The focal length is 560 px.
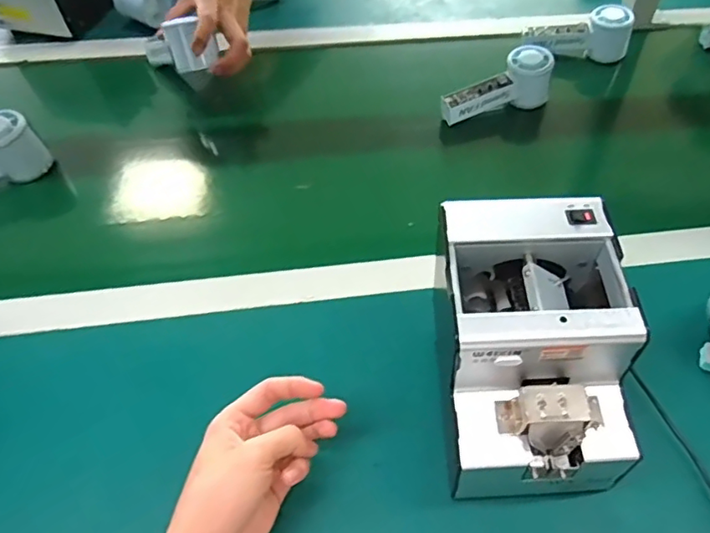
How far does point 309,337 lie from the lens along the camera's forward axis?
1.734 ft

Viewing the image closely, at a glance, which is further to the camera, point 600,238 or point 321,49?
point 321,49

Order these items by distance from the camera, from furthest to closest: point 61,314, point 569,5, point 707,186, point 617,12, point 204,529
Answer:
point 707,186
point 569,5
point 617,12
point 61,314
point 204,529

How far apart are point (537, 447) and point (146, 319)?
0.38 m

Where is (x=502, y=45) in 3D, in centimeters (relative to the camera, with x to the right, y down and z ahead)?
(20.7, -31.0, 76.0)

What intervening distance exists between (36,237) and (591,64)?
78.6 cm

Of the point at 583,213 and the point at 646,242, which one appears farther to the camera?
the point at 646,242

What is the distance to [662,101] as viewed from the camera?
1493 millimetres

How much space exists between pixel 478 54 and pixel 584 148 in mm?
277

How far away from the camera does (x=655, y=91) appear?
147.6 cm

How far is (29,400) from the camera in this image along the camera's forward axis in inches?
20.63

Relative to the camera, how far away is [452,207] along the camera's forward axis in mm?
408

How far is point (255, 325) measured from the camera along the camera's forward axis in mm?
545

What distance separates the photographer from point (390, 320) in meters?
0.51

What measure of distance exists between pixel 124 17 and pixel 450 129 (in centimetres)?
52.2

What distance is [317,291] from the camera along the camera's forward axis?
552 millimetres

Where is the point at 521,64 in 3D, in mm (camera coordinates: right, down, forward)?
(207, -252, 671)

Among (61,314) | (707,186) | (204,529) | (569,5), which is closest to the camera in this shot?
(204,529)

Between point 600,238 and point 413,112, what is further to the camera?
point 413,112

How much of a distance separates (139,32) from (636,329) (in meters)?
0.84

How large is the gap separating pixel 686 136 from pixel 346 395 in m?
1.47

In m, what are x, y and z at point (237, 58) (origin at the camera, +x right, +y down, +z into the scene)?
(-0.142, -0.255, 0.707)

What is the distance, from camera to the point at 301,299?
0.55 metres
